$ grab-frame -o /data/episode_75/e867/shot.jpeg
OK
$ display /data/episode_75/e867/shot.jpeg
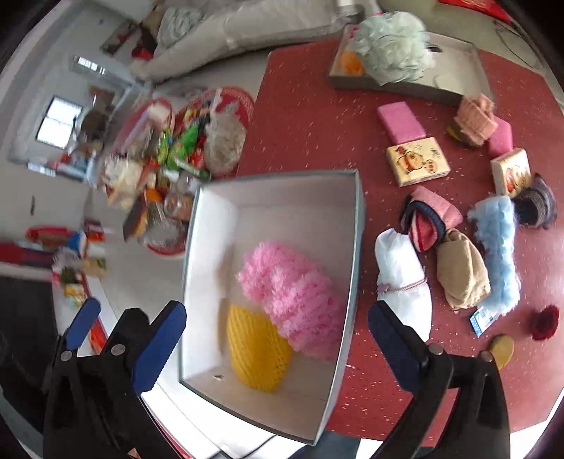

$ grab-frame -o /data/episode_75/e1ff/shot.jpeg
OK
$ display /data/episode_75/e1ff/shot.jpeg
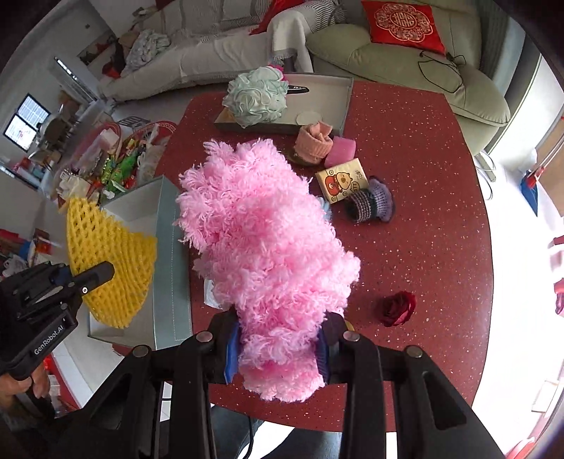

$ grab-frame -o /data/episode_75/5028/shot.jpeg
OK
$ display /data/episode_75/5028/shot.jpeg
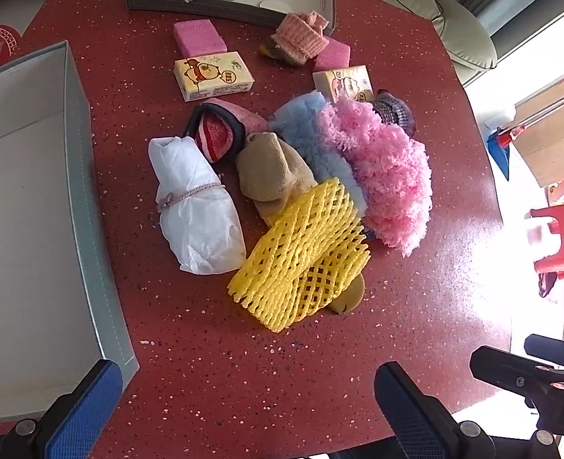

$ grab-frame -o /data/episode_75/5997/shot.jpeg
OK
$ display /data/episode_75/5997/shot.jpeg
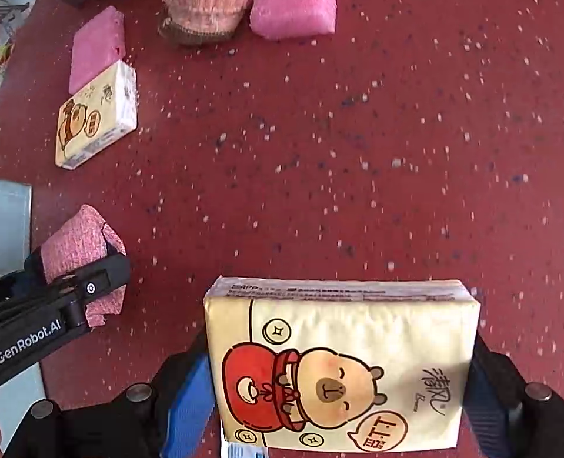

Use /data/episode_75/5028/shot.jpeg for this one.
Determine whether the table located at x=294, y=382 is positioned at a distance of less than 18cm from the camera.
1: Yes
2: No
2
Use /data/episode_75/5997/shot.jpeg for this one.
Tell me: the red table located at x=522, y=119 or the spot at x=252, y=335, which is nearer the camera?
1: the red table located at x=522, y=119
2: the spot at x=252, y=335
2
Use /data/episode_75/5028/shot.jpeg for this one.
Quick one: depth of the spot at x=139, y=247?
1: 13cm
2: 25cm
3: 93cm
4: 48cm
2
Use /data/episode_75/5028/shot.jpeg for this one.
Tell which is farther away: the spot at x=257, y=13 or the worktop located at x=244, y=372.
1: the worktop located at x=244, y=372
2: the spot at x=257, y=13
2
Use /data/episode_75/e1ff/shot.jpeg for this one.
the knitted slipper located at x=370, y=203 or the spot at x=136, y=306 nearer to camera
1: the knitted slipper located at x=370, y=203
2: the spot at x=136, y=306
2
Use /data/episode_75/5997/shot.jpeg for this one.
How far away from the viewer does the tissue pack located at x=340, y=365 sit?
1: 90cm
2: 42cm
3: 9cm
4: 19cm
3
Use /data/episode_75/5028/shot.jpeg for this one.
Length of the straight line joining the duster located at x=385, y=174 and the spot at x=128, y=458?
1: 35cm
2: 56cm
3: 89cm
1
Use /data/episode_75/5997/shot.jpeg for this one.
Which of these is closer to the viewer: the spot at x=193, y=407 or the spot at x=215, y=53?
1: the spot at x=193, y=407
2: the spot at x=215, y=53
1
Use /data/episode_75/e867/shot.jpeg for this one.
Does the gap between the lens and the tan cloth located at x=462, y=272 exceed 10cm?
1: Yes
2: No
1
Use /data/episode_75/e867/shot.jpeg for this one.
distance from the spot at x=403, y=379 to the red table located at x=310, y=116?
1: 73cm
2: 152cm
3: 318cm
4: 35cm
4
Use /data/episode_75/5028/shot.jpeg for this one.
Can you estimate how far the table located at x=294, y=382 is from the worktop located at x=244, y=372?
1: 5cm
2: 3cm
1
